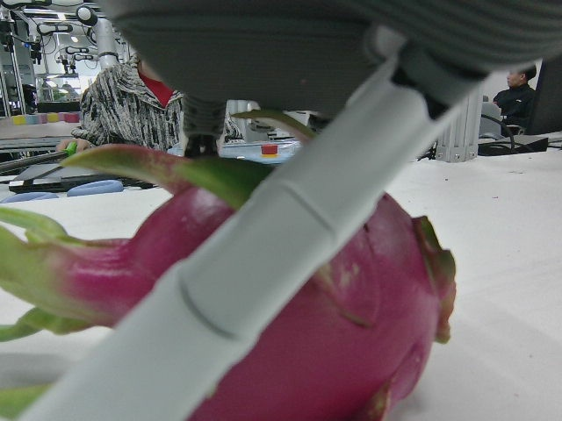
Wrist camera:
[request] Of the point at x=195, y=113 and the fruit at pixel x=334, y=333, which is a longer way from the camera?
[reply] the point at x=195, y=113
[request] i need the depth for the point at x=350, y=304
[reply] roughly 4.3 inches
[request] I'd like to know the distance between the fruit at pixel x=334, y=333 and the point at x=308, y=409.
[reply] roughly 1.0 inches
